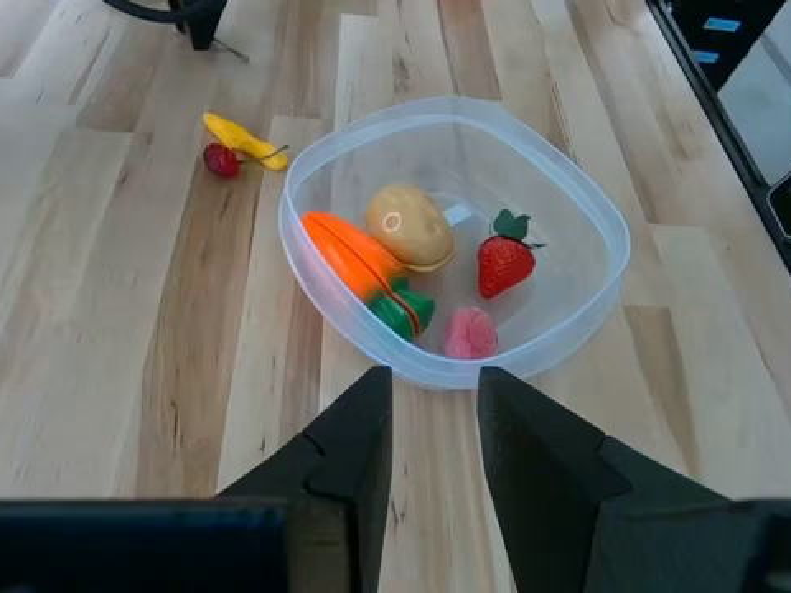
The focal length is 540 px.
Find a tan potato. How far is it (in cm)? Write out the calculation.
Location: (409, 228)
Endpoints: (377, 192), (446, 261)
Size in pixels = √((446 − 377)² + (261 − 192)²) = 98 px
Actual size ≈ 5.6 cm
Depth = focal length × actual size / size in pixels = 540 × 5.6 / 98 = 30.9 cm
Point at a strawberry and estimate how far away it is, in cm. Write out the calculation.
Location: (503, 256)
Endpoints: (489, 298), (524, 216)
Size in pixels = √((524 − 489)² + (298 − 216)²) = 89 px
Actual size ≈ 5.2 cm
Depth = focal length × actual size / size in pixels = 540 × 5.2 / 89 = 31.6 cm
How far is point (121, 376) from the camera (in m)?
0.265
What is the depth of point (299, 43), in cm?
43.3
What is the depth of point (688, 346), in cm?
31.8
